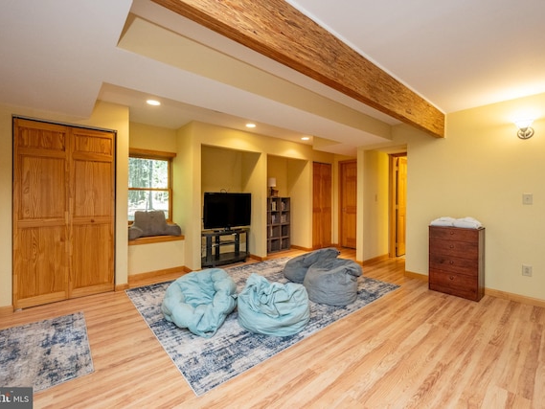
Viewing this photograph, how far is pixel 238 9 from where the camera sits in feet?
4.61

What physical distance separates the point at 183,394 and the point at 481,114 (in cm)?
460

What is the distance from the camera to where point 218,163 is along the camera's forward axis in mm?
5525

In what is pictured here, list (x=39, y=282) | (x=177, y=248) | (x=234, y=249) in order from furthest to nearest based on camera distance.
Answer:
(x=234, y=249) → (x=177, y=248) → (x=39, y=282)

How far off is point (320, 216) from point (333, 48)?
4.93m

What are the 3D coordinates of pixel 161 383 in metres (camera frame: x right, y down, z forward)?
(-0.78, 1.25, 1.83)

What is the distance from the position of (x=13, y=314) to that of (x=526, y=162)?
6222mm

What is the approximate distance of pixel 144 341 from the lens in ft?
7.75

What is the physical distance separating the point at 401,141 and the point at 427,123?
3.36 ft

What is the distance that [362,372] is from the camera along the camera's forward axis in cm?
196

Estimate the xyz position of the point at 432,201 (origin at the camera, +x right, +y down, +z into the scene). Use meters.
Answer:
(2.48, -0.04, 4.04)

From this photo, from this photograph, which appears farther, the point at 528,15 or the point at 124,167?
the point at 124,167

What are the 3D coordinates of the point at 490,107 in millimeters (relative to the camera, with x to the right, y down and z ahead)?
(2908, -1289, 3469)

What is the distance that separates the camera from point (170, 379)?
73.4 inches

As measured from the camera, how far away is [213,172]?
5431 millimetres

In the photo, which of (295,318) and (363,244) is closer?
(295,318)

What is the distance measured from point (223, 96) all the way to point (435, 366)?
2.96 meters

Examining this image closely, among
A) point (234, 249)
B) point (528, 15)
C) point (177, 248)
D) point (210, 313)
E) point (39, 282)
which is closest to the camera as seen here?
point (528, 15)

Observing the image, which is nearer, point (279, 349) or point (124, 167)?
point (279, 349)

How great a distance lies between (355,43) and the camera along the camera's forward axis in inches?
82.3

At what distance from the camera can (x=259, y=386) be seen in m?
1.80

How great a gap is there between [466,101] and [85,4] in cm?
402

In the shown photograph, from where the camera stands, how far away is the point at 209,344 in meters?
2.29
